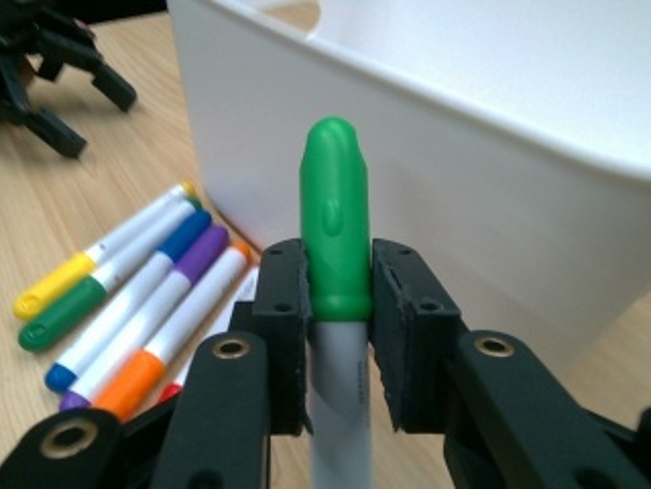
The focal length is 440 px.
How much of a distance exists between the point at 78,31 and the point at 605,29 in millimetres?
386

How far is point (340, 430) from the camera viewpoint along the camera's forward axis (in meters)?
0.100

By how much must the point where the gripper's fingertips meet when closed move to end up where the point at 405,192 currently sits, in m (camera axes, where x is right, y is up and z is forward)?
(0.025, 0.025, 0.043)

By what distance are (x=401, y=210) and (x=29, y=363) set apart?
7.81 inches

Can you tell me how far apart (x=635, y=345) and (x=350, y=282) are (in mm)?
233

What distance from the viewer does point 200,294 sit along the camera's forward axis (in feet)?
0.782

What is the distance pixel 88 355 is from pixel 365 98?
174 mm

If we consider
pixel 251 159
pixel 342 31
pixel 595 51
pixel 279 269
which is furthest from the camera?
pixel 342 31

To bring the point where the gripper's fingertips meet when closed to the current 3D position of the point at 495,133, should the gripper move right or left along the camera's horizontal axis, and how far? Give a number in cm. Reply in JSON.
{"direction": "right", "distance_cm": 4.2}

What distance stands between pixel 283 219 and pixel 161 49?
38.5cm

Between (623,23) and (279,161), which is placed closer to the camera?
(279,161)

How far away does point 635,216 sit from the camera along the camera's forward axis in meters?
0.112

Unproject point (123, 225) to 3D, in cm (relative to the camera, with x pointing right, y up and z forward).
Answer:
(-12.7, 1.2, 27.0)

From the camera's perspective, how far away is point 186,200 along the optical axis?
0.295m

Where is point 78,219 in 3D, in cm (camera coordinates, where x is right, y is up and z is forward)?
(-16.9, 1.7, 29.2)

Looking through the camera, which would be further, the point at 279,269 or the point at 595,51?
the point at 595,51

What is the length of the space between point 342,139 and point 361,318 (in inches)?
1.68

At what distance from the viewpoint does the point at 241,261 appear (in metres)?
0.260

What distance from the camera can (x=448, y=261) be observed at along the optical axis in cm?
15.9

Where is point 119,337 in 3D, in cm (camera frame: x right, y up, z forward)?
(-10.3, -4.6, 21.5)

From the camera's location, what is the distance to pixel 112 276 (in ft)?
0.798

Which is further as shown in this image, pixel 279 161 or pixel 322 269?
pixel 279 161

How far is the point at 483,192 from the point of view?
13.2 cm

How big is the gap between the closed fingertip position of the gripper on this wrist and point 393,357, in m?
0.034

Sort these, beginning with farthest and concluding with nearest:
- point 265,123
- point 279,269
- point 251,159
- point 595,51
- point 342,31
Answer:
point 342,31, point 595,51, point 251,159, point 265,123, point 279,269

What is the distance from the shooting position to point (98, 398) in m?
0.192

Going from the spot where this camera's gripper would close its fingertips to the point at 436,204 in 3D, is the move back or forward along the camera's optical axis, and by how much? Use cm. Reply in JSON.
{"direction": "forward", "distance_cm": 3.6}
